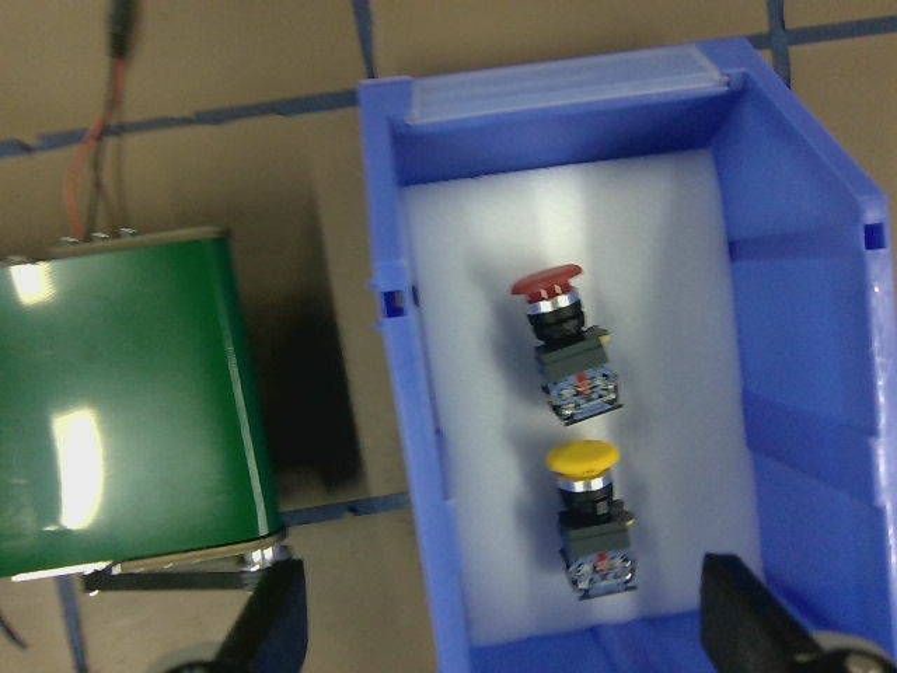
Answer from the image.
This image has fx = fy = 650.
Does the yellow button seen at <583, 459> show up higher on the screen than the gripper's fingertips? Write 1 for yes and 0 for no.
1.
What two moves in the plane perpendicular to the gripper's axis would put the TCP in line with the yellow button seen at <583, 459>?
Go 5.6 cm right and 2.2 cm down.
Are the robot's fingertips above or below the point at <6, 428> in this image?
The robot's fingertips appear below the point at <6, 428> in the image.
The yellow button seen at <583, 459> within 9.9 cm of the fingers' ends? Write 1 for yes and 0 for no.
0
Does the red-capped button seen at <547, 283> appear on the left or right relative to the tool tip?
From what I can see, right.
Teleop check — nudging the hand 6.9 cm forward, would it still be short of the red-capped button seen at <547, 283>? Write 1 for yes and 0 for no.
1
